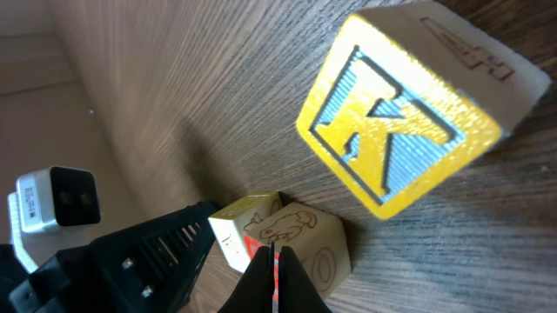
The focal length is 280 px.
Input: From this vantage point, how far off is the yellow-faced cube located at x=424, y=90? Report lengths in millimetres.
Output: Approx. 42 mm
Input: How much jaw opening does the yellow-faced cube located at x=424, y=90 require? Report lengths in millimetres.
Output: Approx. 41 mm
